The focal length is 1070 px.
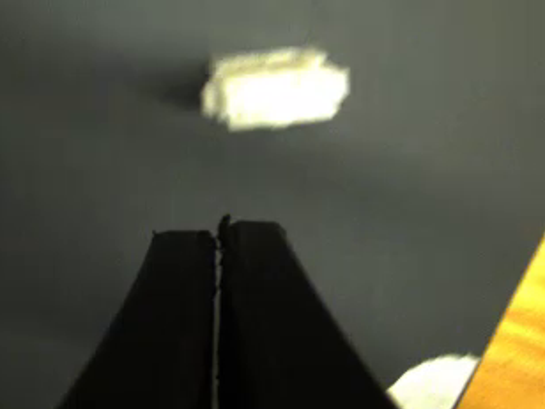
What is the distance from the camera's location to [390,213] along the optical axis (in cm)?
29.2

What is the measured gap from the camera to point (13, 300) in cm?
28.0

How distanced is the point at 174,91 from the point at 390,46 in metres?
0.057

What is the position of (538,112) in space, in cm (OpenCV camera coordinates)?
(7.1, -2.5, 29.4)

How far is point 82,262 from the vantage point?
28.0 centimetres

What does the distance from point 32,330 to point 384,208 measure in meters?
0.099

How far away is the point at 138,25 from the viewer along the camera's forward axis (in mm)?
264

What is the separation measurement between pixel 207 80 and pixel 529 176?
9.4 centimetres

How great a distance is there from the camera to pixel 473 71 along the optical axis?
11.17 inches

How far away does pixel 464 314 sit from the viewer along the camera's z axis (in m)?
0.310

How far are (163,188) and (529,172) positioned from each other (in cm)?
10.1

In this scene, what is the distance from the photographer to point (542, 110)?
29.4 cm

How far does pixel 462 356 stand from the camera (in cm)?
31.7

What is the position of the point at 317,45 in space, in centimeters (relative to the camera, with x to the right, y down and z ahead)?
(1.2, -4.1, 27.5)

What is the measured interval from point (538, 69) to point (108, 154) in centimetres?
11.6

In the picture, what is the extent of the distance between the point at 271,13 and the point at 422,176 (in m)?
0.060

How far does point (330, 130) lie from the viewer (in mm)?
283

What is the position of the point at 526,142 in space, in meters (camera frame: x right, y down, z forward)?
(0.068, -0.017, 0.295)
